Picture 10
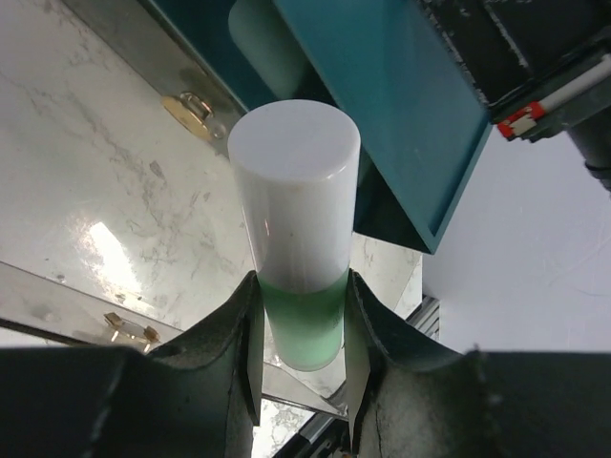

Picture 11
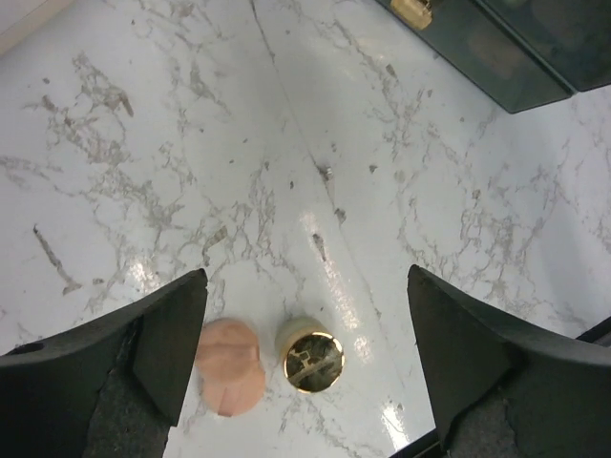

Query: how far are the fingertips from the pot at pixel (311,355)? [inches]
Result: 7.9 inches
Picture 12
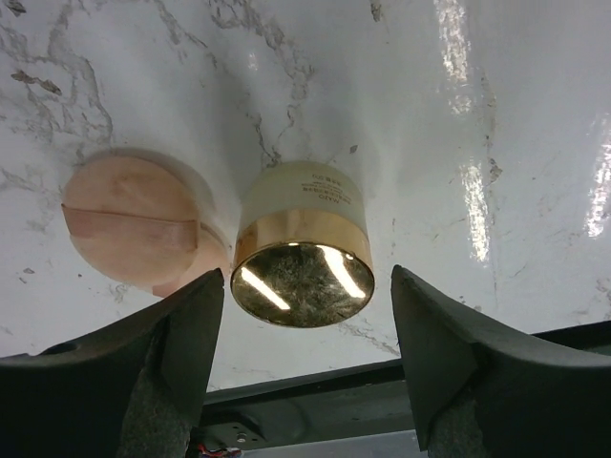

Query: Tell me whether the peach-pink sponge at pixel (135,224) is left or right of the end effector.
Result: left
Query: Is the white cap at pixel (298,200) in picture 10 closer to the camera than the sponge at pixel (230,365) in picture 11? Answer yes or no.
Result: yes
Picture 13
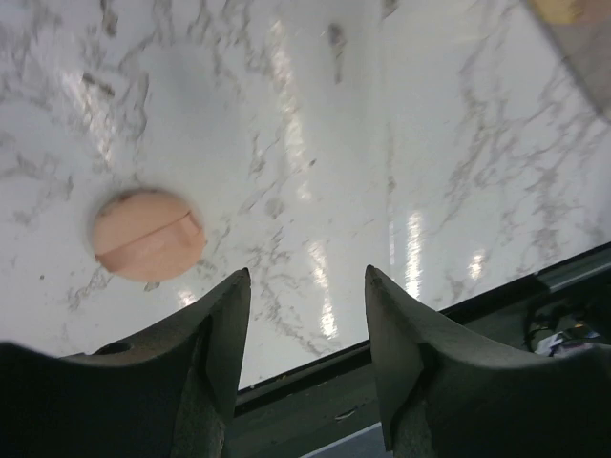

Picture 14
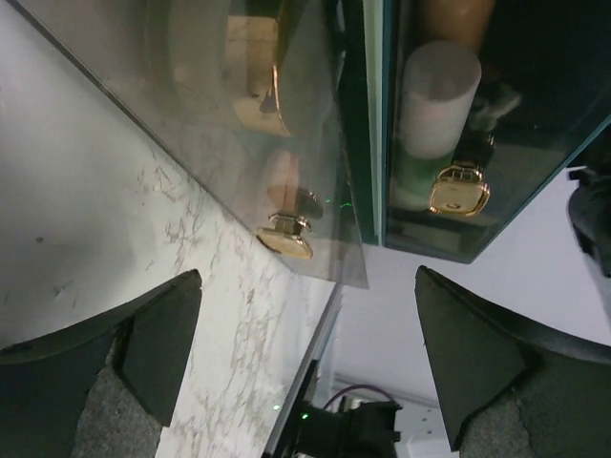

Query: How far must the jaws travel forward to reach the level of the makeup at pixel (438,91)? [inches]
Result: 1.8 inches
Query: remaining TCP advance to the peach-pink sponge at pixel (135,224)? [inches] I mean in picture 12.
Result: 0.8 inches
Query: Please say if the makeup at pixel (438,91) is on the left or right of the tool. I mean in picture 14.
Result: right
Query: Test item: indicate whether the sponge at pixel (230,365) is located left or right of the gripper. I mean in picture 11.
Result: left
